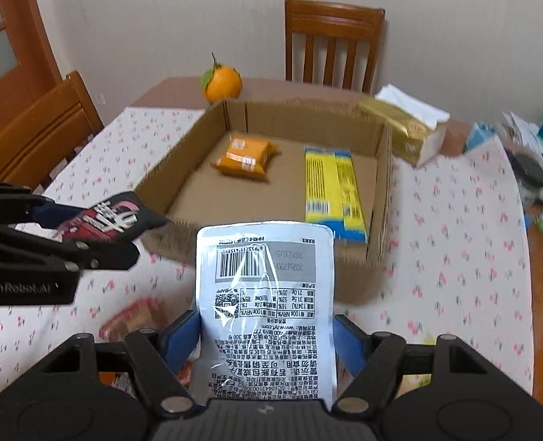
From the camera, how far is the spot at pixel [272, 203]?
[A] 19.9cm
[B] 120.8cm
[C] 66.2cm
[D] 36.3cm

D

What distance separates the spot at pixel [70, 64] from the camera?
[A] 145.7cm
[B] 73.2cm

A

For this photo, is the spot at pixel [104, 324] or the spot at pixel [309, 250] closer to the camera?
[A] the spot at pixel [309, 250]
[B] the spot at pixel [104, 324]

A

